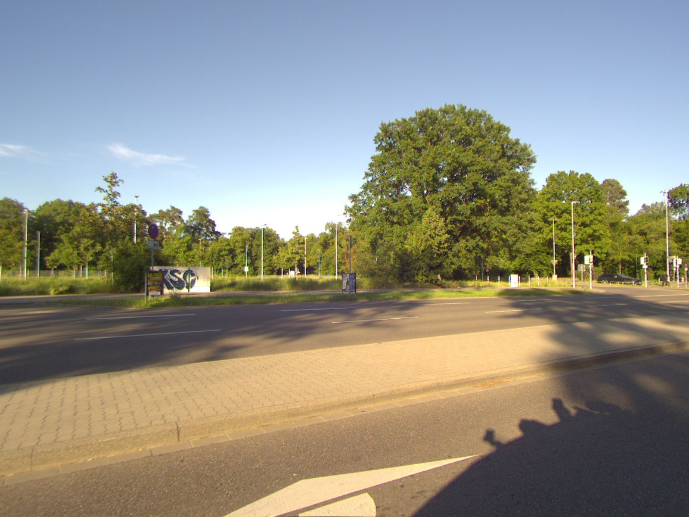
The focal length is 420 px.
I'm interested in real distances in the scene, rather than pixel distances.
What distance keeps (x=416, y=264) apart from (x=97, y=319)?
26350 mm

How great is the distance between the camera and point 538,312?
13354 millimetres

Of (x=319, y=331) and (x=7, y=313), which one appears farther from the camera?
(x=7, y=313)

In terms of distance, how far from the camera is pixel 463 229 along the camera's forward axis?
5725cm

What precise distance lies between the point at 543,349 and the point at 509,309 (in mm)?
7700

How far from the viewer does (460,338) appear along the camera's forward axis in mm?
7549

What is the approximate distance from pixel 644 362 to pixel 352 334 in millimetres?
4947

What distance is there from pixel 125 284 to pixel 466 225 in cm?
4105

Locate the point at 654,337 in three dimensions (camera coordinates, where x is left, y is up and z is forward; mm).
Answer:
(-5779, -1426, 8094)

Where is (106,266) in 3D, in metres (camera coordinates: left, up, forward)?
(13.03, -0.43, 22.78)

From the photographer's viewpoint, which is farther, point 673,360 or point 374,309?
point 374,309

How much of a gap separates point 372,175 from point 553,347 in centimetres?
4733

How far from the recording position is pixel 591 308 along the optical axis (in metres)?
14.9

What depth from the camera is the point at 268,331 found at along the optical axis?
904 centimetres

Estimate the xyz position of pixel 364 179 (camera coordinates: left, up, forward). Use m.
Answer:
(-2.45, 9.21, 51.25)

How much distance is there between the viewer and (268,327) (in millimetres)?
9720

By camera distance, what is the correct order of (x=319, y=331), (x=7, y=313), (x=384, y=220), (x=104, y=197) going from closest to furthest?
1. (x=319, y=331)
2. (x=7, y=313)
3. (x=104, y=197)
4. (x=384, y=220)

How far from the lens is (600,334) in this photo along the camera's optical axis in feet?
27.6

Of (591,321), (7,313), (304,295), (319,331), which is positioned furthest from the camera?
(304,295)

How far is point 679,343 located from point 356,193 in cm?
4539

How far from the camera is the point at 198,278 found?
78.3ft

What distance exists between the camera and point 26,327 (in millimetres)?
9255

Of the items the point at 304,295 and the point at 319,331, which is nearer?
the point at 319,331
